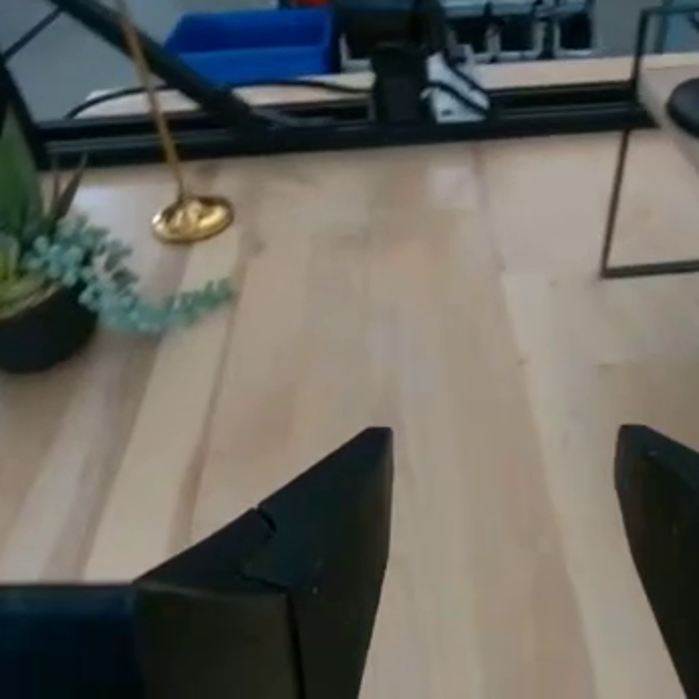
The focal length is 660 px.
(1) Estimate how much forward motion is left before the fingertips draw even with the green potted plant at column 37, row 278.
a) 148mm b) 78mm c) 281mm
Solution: c)
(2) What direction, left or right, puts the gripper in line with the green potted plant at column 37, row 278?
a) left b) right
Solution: a)
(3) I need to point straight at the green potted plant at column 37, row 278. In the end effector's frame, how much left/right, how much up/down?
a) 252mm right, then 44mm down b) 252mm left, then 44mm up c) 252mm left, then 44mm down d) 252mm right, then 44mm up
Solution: c)
